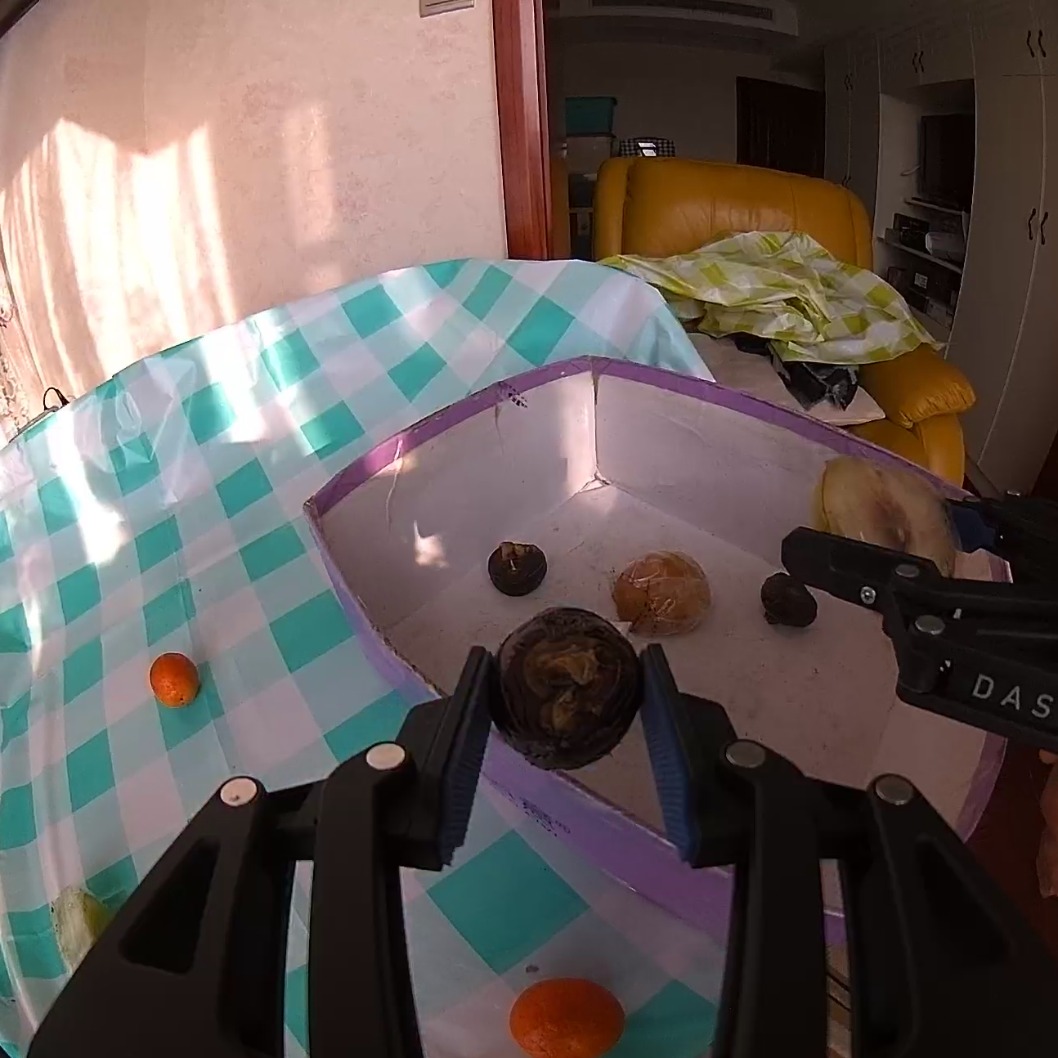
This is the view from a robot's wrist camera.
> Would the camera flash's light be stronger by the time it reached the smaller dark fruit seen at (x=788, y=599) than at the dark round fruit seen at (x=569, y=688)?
no
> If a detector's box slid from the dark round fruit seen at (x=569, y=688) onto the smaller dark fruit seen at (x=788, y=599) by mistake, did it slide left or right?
right
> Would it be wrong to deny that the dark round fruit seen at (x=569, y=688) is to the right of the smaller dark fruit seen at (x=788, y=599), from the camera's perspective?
no
